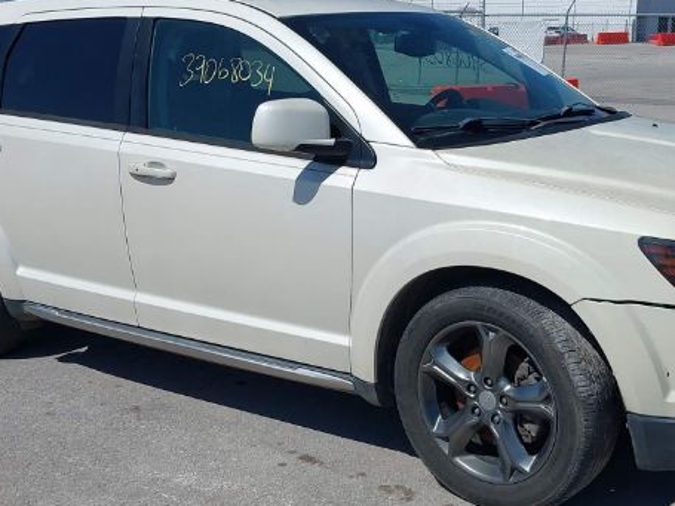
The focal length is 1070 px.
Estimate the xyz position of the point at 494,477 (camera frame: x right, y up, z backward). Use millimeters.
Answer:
(568, -809, -3839)

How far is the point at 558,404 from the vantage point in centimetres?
357

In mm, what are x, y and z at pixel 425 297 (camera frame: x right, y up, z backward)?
(325, -165, -3962)

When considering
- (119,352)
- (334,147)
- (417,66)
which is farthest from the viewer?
(119,352)

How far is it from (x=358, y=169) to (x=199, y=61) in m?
1.02

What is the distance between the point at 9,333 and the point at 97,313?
0.85m

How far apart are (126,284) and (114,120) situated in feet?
2.37

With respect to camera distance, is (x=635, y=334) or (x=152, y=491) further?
(x=152, y=491)

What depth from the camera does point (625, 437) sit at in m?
4.41

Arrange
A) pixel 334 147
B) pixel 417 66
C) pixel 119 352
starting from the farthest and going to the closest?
pixel 119 352 → pixel 417 66 → pixel 334 147

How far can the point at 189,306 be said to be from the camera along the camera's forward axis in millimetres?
4572

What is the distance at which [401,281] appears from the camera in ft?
12.7

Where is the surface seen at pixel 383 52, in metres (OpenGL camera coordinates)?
(0.20, 0.86, -4.60)

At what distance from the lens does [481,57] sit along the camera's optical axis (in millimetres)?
4969

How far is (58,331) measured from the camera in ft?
20.4

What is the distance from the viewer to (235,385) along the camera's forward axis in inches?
208

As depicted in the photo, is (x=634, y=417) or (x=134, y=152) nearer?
(x=634, y=417)

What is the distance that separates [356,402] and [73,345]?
1.83 m

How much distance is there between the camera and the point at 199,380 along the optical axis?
5.37 meters

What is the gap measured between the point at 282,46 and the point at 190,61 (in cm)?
51

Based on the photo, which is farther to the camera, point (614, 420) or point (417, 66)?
point (417, 66)

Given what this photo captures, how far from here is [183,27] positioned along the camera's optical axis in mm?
4624

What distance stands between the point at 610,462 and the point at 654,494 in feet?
1.07
